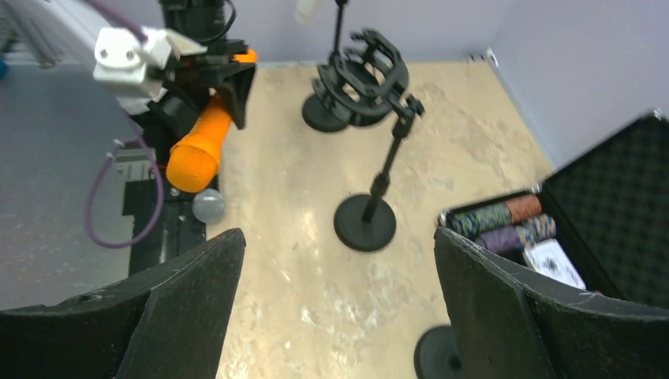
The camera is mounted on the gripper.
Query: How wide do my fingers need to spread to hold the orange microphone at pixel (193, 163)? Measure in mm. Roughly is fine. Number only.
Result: 41
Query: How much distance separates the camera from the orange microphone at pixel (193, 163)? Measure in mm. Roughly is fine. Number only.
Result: 322
